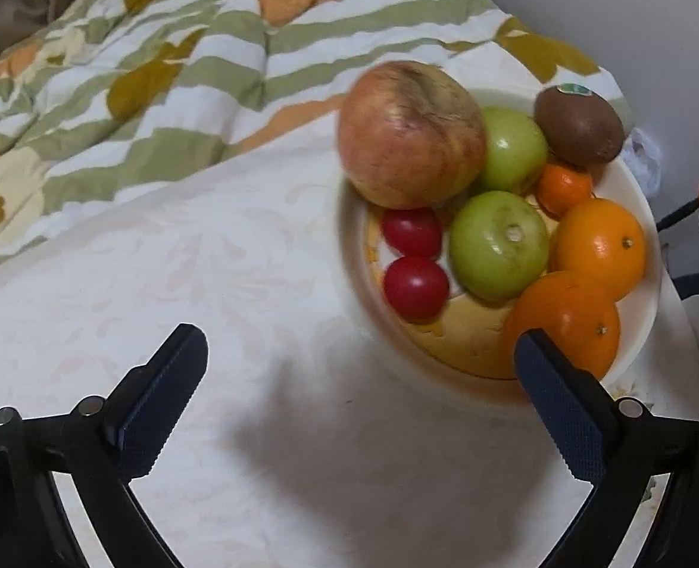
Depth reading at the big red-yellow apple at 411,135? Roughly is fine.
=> 13 centimeters
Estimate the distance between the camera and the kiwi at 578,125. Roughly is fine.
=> 15 centimeters
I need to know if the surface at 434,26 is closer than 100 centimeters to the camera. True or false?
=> true
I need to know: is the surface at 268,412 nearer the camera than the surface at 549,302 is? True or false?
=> false
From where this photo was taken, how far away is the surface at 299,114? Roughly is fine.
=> 43 centimeters
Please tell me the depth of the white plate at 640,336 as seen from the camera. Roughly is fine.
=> 15 centimeters
